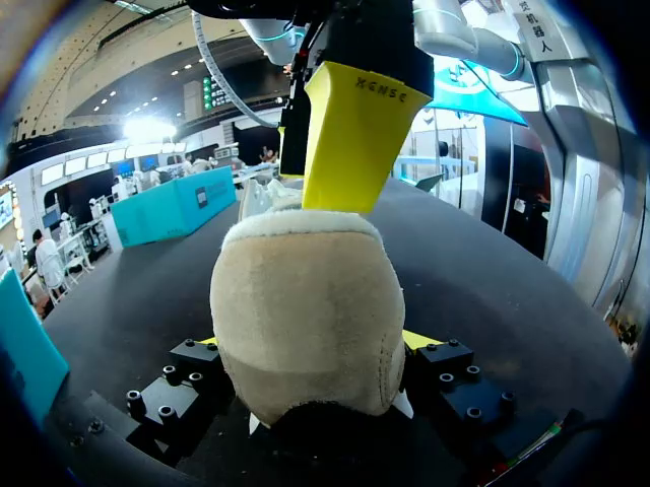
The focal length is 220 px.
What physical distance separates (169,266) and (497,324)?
0.459 m

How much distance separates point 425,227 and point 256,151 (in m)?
5.870

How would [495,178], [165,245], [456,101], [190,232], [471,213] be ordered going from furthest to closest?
[471,213], [495,178], [456,101], [190,232], [165,245]

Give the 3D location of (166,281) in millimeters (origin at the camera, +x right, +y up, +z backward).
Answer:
(-236, -50, -258)

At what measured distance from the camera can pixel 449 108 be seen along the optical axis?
3.189 feet

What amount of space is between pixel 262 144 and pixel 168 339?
6.012 m

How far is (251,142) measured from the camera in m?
5.101

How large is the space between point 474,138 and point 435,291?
3.182 m

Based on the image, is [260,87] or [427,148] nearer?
[427,148]

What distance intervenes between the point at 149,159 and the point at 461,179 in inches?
258.20

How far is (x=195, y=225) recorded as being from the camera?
47.1cm

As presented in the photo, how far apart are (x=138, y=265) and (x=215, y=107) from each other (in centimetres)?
627.3

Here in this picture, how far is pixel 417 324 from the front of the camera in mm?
160

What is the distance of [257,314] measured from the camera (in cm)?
5.4

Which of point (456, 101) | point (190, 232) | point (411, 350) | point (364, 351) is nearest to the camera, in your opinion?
point (364, 351)

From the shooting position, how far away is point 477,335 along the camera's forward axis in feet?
0.435

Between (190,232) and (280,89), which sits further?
(280,89)

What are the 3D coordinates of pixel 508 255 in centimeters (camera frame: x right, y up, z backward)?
(27.1, -1.0, -22.8)

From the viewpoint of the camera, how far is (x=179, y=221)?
1.398 feet

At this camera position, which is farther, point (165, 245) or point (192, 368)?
point (165, 245)

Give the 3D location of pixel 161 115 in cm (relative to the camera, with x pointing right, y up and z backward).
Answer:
(-443.2, 367.5, -377.3)

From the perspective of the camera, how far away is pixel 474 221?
35.3 cm

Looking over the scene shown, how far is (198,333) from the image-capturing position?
0.169 meters
